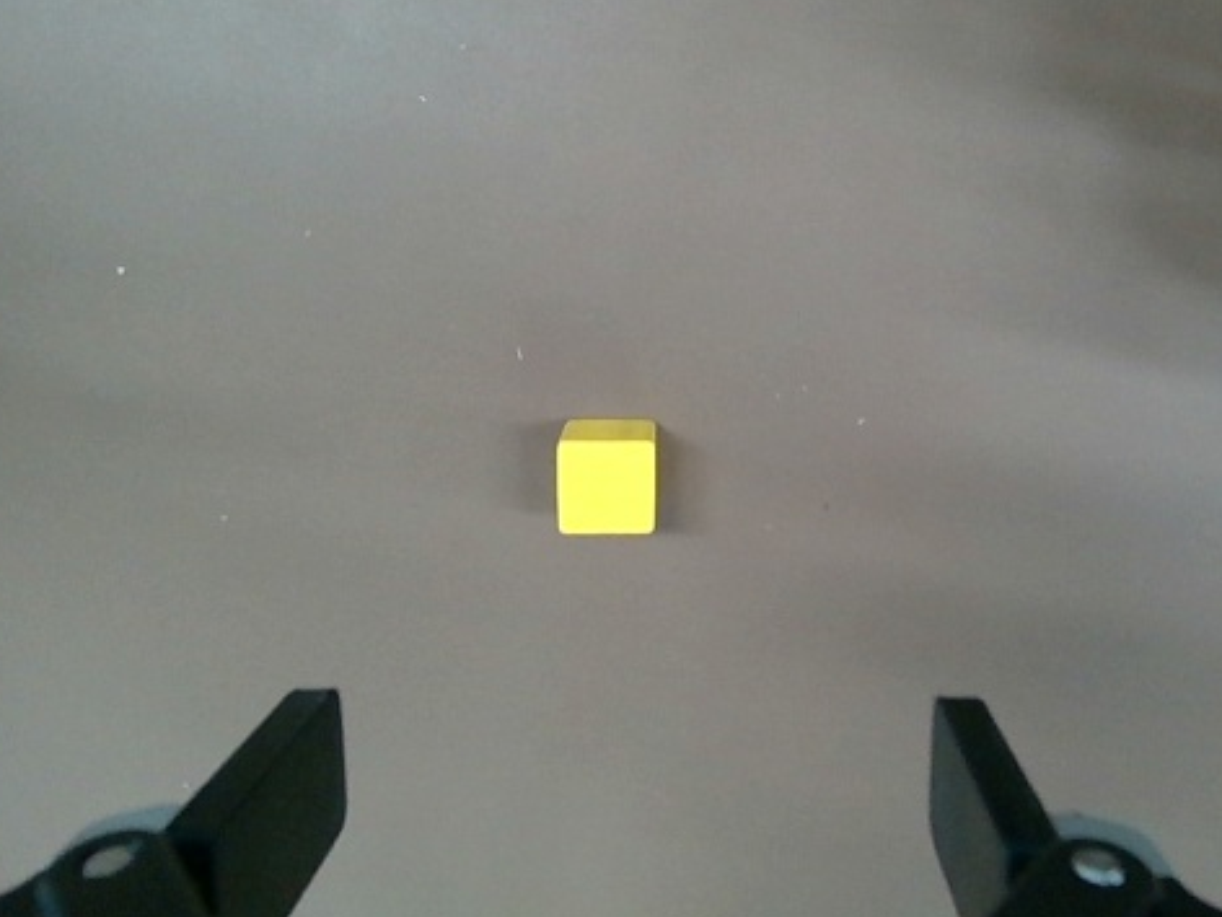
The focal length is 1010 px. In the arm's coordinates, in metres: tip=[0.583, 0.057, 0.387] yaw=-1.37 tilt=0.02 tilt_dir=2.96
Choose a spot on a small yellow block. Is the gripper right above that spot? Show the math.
Small yellow block: at (607, 457)
Where the gripper would land: (692, 368)
Gap right in the image ≈ -0.043 m
Gap up in the image ≈ -0.037 m
Image right, in the arm's axes = (cos(yaw), sin(yaw)) = (cos(-1.37), sin(-1.37)) = (0.199, -0.980)
Image up, in the arm's axes = (-sin(yaw), cos(yaw)) = (0.980, 0.199)
Move = gap right · image right + gap up · image up = -0.043 · (0.199, -0.980) + (-0.037) · (0.980, 0.199) = (-0.045, 0.035) m
Goal = tip + move = (0.583, 0.057) + (-0.045, 0.035) = (0.538, 0.092) m
Length of the move = √((-0.045)² + 0.035²) = 0.057 m
Lined up (within 0.02 m)? 0.057 ≥ 0.02, so no
